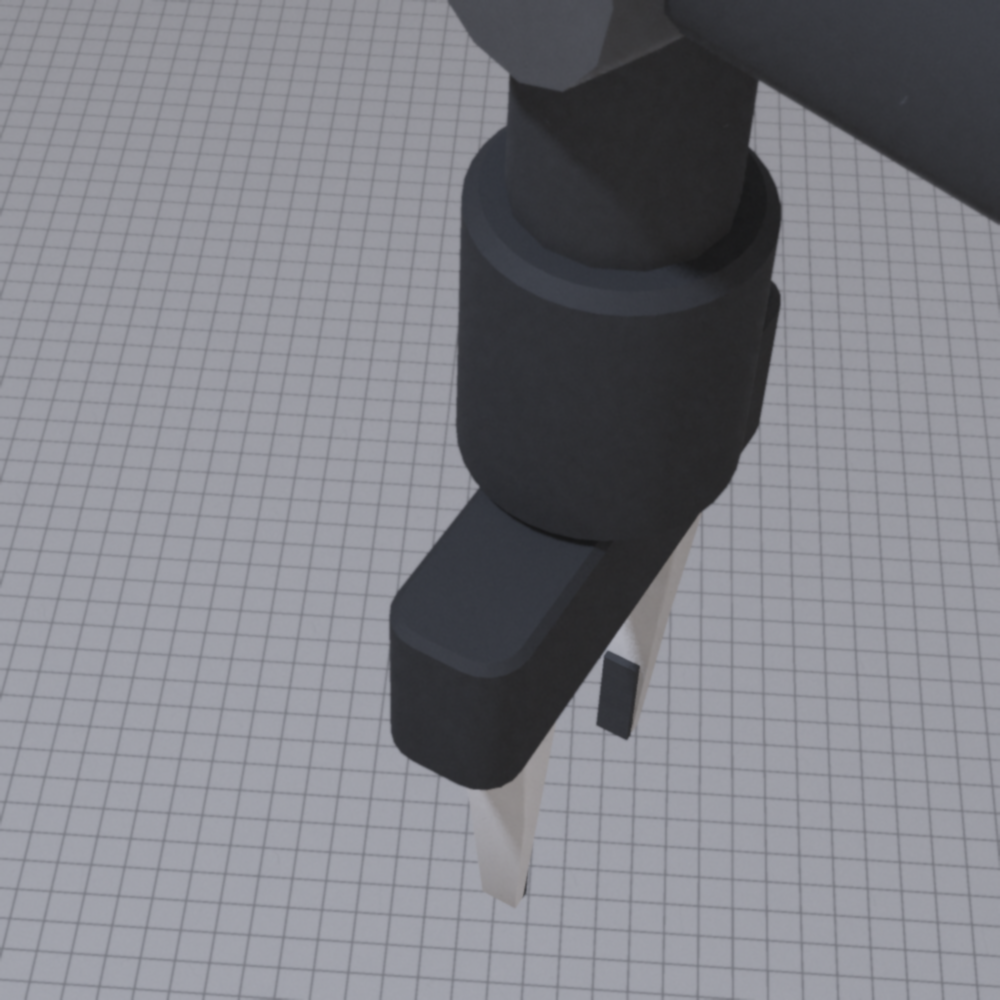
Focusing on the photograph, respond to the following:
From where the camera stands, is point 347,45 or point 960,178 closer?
point 960,178

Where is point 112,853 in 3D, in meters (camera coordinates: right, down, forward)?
(-0.288, 0.263, 1.665)

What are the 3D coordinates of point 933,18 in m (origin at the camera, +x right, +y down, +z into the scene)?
(0.056, -0.062, 0.287)

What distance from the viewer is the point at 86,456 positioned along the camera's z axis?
6.348ft

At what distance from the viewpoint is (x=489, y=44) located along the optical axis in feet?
1.174

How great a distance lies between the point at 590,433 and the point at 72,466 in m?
1.563

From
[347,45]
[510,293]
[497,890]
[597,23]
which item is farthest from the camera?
[347,45]

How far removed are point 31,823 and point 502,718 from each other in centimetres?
131.4

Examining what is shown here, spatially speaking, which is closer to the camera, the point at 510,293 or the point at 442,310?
the point at 510,293

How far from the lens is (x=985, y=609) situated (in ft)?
6.032

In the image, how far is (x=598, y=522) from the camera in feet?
1.415

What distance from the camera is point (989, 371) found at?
2.026m

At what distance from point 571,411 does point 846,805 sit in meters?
1.345

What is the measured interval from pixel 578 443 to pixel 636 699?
165 millimetres

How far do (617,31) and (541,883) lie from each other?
4.497 ft

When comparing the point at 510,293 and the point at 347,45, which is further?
the point at 347,45

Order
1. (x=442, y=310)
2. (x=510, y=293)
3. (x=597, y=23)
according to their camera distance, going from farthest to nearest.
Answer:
(x=442, y=310) → (x=510, y=293) → (x=597, y=23)

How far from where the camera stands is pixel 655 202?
0.378m

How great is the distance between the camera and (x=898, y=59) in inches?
11.50

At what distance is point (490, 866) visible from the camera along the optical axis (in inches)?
20.99

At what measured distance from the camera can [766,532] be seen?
6.203 ft

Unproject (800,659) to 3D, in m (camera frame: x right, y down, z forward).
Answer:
(0.242, 0.128, 1.800)

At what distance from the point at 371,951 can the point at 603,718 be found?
107.8 cm
